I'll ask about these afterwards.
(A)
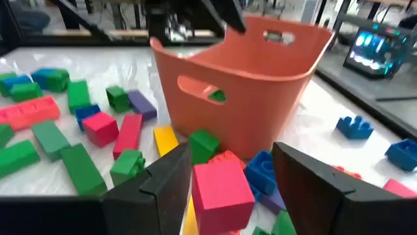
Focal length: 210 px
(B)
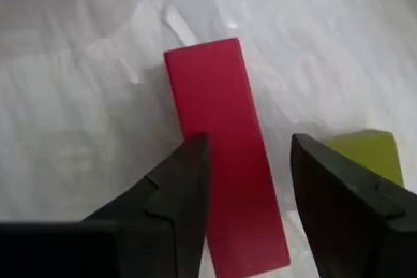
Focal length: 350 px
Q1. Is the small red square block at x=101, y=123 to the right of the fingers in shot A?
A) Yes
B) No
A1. B) No

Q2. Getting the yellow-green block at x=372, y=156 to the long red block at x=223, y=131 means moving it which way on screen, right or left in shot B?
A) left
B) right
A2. A) left

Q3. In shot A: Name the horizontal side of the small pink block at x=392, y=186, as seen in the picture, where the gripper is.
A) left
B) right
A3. A) left

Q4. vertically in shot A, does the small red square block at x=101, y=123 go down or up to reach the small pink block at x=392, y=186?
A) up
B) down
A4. B) down

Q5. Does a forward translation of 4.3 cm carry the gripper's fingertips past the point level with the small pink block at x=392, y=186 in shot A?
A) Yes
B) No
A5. B) No

